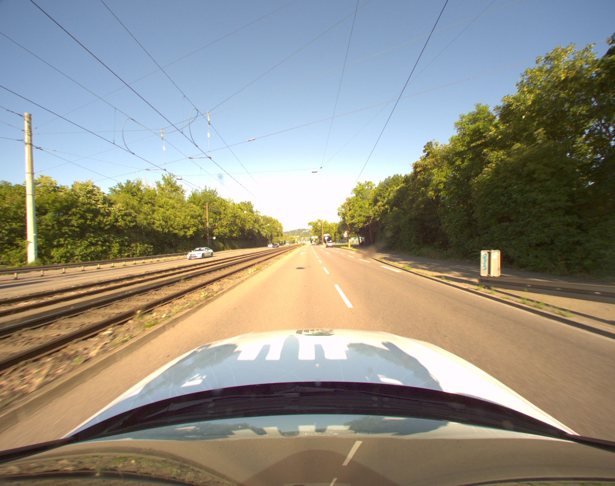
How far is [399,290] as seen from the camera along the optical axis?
270 inches

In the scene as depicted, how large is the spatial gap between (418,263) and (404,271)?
3.37 metres

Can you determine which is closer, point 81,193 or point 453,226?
point 453,226

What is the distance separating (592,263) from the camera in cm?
740

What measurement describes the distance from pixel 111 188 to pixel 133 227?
18.6 metres

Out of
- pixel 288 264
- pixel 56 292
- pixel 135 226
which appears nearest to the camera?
pixel 56 292

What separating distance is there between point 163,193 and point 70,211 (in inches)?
1060

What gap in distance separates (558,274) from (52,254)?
32.2 m

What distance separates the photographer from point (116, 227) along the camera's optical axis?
1132 inches

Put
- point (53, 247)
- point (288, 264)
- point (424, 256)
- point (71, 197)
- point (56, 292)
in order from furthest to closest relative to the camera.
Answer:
point (71, 197) > point (53, 247) > point (424, 256) > point (288, 264) > point (56, 292)

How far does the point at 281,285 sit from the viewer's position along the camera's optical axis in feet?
26.2

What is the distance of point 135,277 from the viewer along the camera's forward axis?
10.7 metres

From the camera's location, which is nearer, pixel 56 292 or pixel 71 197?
pixel 56 292

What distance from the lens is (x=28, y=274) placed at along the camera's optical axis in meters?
15.3

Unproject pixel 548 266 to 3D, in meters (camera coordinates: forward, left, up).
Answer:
(8.60, -8.86, -0.93)

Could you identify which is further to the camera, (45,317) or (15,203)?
(15,203)

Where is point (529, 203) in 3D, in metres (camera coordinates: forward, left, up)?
(8.94, -8.46, 1.45)

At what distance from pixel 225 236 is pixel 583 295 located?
66.0 m

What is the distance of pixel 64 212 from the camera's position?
68.9ft

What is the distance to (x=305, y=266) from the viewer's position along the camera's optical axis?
14.6 metres

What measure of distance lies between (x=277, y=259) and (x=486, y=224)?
45.9 ft

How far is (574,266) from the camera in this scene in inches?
307

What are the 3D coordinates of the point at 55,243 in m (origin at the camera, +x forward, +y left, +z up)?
(19.54, 21.73, -0.13)
